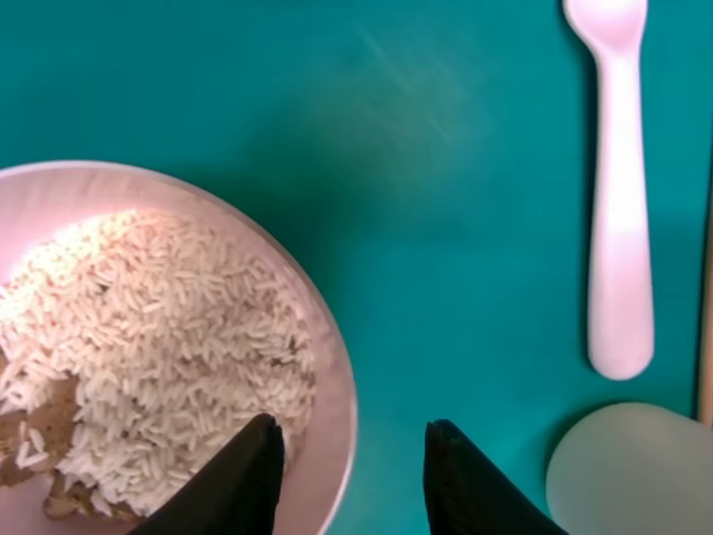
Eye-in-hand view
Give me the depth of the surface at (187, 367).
The surface at (187, 367) sits about 142 mm away.
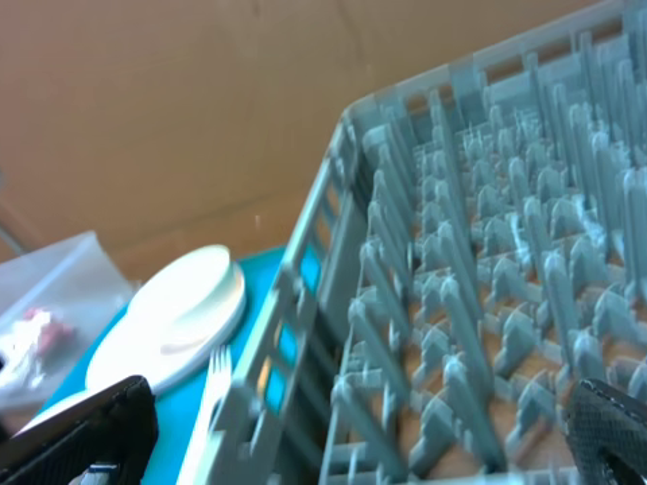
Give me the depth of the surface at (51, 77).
The surface at (51, 77) sits about 679 mm away.
